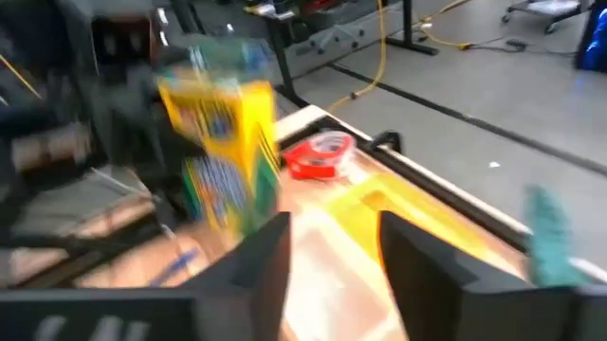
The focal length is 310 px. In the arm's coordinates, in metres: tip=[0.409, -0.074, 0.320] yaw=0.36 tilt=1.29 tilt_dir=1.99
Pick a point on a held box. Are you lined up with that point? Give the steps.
Held box: pixel (229, 152)
Going straight down, the gripper lands: below the image
Offset right in the image: about -0.070 m
Offset up in the image: about 0.096 m
Image right, in the arm's axes = (cos(yaw), sin(yaw)) = (cos(0.36), sin(0.36)) = (0.936, 0.352)
Image up, in the arm's axes = (-sin(yaw), cos(yaw)) = (-0.352, 0.936)
Move = offset right * image right + offset up * image up = -0.070 * (0.936, 0.352) + 0.096 * (-0.352, 0.936) = (-0.099, 0.065) m
Target = tip + move = (0.409, -0.074) + (-0.099, 0.065) = (0.310, -0.009) m
Length of the move = sqrt((-0.099)^2 + 0.065^2) = 0.118 m
Lined up (within 0.02 m)? 0.118 >= 0.02, so no
